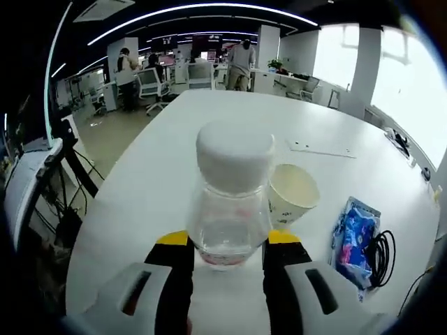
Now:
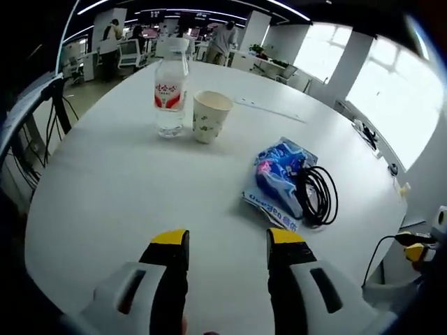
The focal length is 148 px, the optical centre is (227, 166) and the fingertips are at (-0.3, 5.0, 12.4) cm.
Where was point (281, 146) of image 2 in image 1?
[352, 212]
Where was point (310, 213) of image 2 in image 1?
[374, 278]
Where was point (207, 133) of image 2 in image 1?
[285, 224]
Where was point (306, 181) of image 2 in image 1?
[376, 250]
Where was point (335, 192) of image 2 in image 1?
[394, 246]
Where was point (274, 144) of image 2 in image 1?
[345, 208]
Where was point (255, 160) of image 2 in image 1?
[332, 240]
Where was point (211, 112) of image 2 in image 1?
[296, 209]
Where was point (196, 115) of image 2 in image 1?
[273, 207]
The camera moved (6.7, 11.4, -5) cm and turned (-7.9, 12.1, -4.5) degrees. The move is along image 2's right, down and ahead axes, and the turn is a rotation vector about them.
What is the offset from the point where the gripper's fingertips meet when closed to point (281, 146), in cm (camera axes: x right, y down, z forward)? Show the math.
In image 1: (352, 212)
Lens distortion: too large to triangulate
Estimated depth ≈ 29.3 cm
Right of the camera ≈ 11.3 cm
Down from the camera ≈ -4.0 cm
Offset = (right, down, depth) - fingertips = (11.3, -4.0, 29.3) - (-0.3, 5.0, 12.4) = (11.6, -9.0, 16.9) cm
Would the fingertips close on that exact spot? no
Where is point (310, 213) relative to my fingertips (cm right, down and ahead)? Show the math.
In image 1: (374, 278)
Lens distortion: too large to triangulate
Estimated depth ≈ 20.1 cm
Right of the camera ≈ 13.3 cm
Down from the camera ≈ 7.6 cm
Offset = (right, down, depth) - fingertips = (13.3, 7.6, 20.1) - (-0.3, 5.0, 12.4) = (13.6, 2.6, 7.7) cm
Would the fingertips close on that exact spot? no
